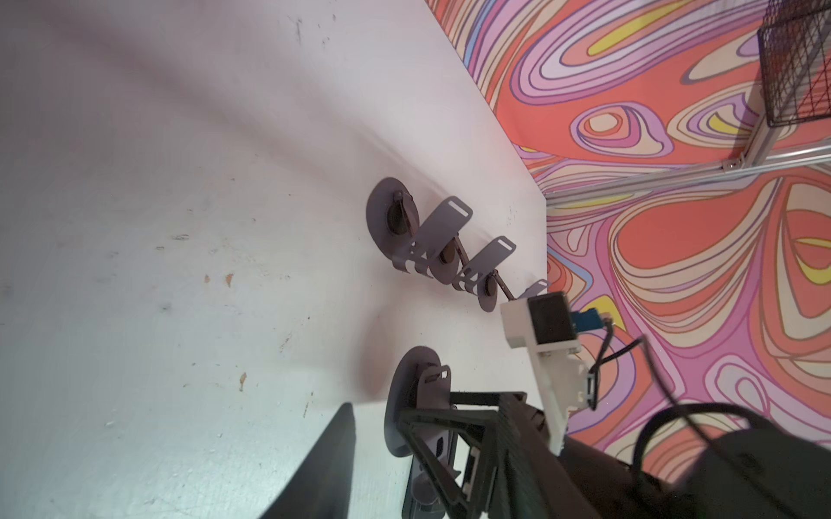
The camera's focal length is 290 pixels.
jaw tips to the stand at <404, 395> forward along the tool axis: 10 cm
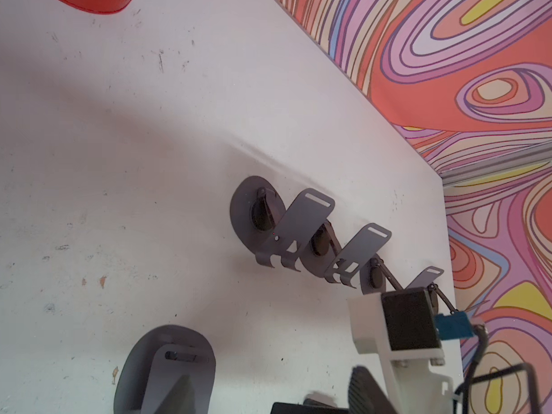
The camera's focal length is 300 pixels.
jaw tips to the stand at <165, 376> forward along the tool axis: 9 cm
